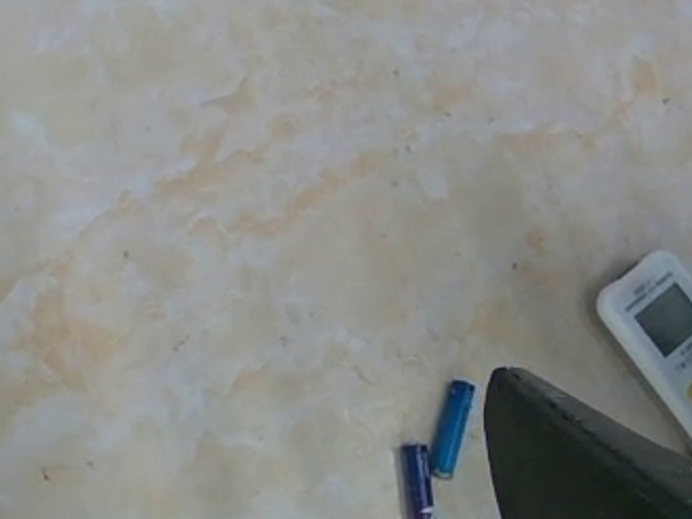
<question>Roughly how far is point (247, 379) from point (476, 431) in the actual scene?</question>
<answer>4.2 inches</answer>
<question>What's the additional depth of point (672, 280) compared with point (85, 242)?</question>
<answer>2.3 inches</answer>
<question>Could you estimate how far point (476, 431) is from the camera?</question>
<answer>16.2 inches</answer>
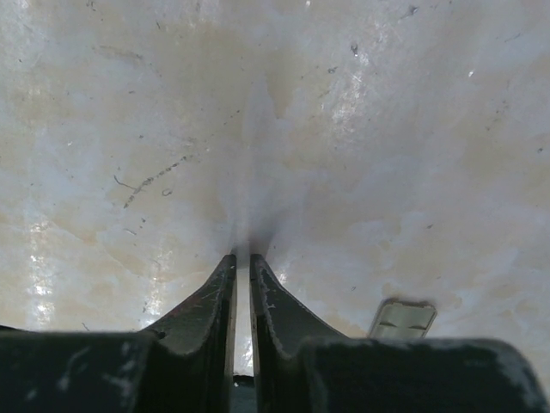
<question>Roughly how far is point (58, 96) from point (128, 165) in the actual scene?</question>
<answer>1.2 inches</answer>
<question>What's the additional depth of point (449, 260) compared with point (128, 165)?</question>
<answer>1.0 inches</answer>
<question>Could you estimate how far point (58, 96) is from the camera?</question>
<answer>4.5 inches</answer>
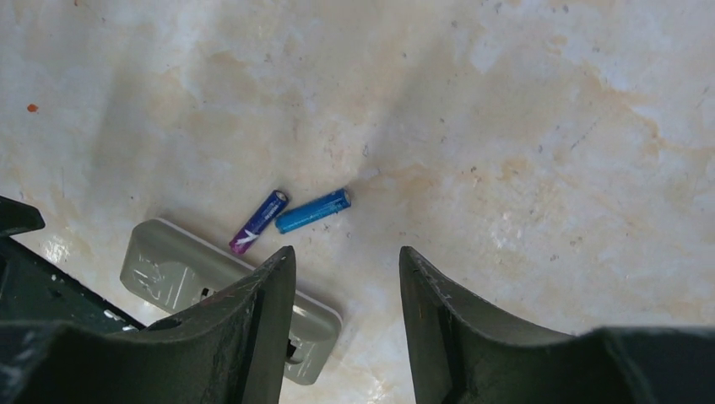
<question>Roughly how far is point (104, 107) from point (549, 142) in the actual scene?</question>
<answer>9.5 inches</answer>
<question>What's the additional depth of point (104, 107) compared with point (415, 281)?</question>
<answer>3.9 inches</answer>
<question>Could you estimate how far point (79, 363) is from the camera?</question>
<answer>1.4 inches</answer>
